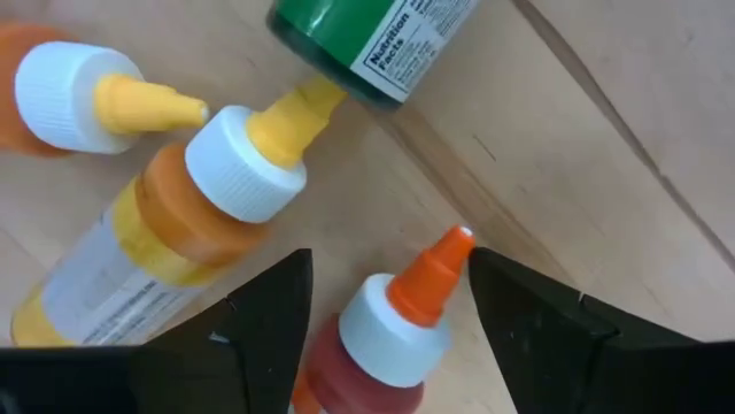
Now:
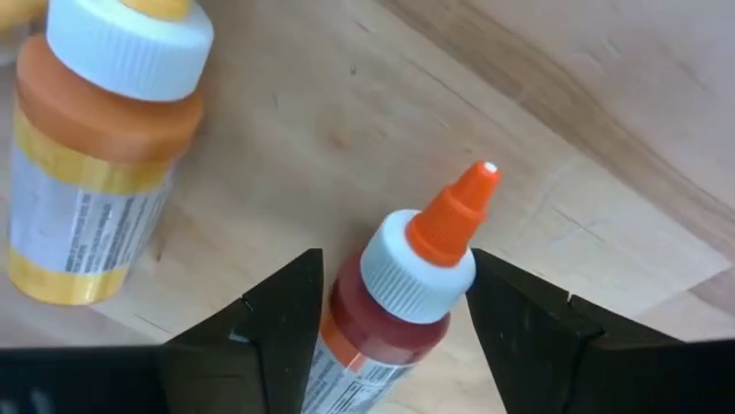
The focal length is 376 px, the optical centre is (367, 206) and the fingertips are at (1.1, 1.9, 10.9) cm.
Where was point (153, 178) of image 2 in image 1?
[203, 279]
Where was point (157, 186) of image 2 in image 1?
[202, 286]
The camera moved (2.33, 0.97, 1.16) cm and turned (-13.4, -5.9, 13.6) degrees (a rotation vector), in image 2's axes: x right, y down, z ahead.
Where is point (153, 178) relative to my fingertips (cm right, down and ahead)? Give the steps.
Match in image 1: (203, 279)
Lens distortion: small
Without the rotation = (203, 279) rotated by (13.4, 5.9, -13.6) degrees = (261, 220)
Disparity in x = 261 - 153 = 108 px
Pixels from centre = 261 - 367 = -106 px
Depth = (focal length · move right - pixels from centre · move ahead) / disparity = (376 · 2.33 - (-106) · 1.16) / 108 = (876.08 - (-122.96)) / 108 = 999.04 / 108 = 9.3 cm
Right of the camera = (x - centre x) · depth / focal length = (153 - 367) · 9.3 / 376 = -5.3 cm
Down from the camera = (y - centre y) · depth / focal length = (178 - 206) · 9.3 / 376 = -0.7 cm
From the fingertips = (right, down, depth) - fingertips = (-5.3, -0.7, 9.3) - (1.1, 1.9, 10.9) = (-6.4, -2.6, -1.6) cm
If I closed now, would that point be between the fingertips? no
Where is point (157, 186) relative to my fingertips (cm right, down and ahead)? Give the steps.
Match in image 1: (202, 286)
Lens distortion: small
Without the rotation = (202, 286) rotated by (13.4, 5.9, -13.6) degrees = (262, 226)
Disparity in x = 262 - 157 = 105 px
Pixels from centre = 262 - 367 = -105 px
Depth = (focal length · move right - pixels from centre · move ahead) / disparity = (376 · 2.33 - (-105) · 1.16) / 105 = (876.08 - (-121.8)) / 105 = 997.88 / 105 = 9.5 cm
Right of the camera = (x - centre x) · depth / focal length = (157 - 367) · 9.5 / 376 = -5.3 cm
Down from the camera = (y - centre y) · depth / focal length = (186 - 206) · 9.5 / 376 = -0.5 cm
From the fingertips = (right, down, depth) - fingertips = (-5.3, -0.5, 9.5) - (1.1, 1.9, 10.9) = (-6.4, -2.4, -1.4) cm
If I closed now, would that point be between the fingertips? no
